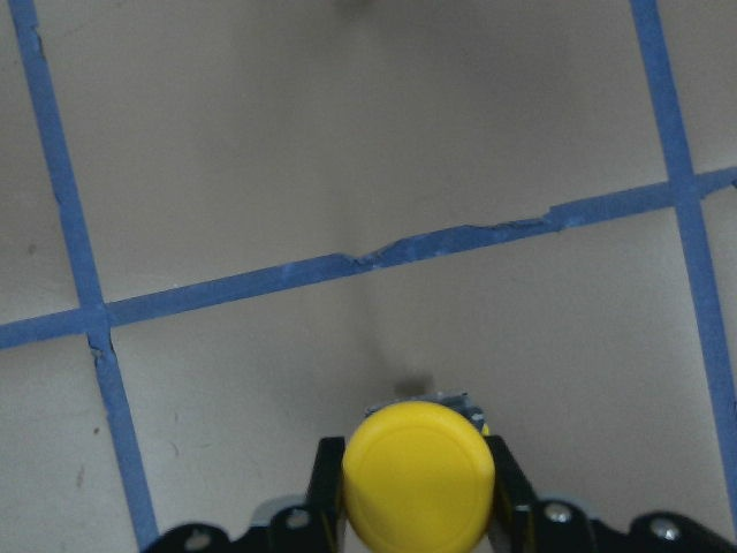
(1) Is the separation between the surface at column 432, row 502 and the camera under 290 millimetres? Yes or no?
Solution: yes
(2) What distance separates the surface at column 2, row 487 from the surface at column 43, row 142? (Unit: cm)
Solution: I'd say 14.6 centimetres.
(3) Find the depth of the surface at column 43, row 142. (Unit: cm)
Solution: Maybe 21.5 centimetres.
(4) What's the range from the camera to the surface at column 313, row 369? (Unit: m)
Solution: Its depth is about 0.215 metres.
